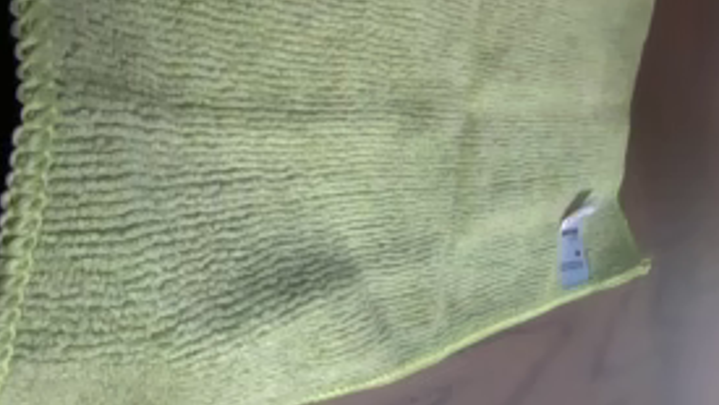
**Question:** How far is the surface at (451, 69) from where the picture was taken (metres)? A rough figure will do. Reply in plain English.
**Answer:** The surface at (451, 69) appears at a camera distance of 0.23 m.

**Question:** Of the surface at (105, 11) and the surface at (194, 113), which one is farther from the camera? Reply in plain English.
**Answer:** Of the pair the surface at (194, 113) and the surface at (105, 11), the one farther out is the surface at (194, 113).

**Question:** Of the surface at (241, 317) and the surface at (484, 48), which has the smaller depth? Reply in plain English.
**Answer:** Of the surface at (241, 317) and the surface at (484, 48), the camera is closer to the surface at (241, 317).

